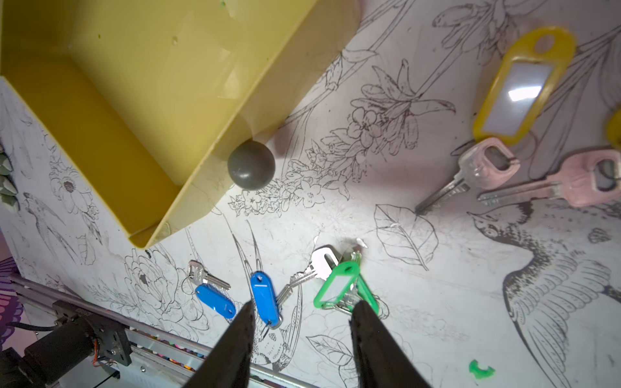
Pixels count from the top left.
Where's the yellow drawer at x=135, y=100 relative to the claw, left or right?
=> left
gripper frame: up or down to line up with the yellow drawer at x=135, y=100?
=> up
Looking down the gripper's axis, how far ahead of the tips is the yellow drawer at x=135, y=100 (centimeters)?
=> 14.1 centimeters
